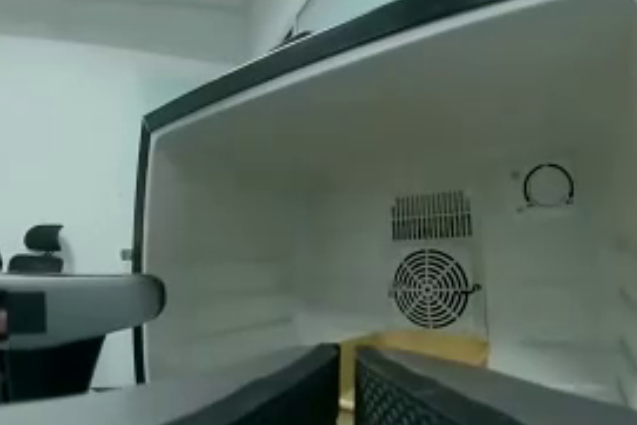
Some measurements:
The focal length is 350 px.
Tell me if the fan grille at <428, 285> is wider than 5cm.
Yes.
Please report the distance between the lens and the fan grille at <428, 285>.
Approx. 13.6in.
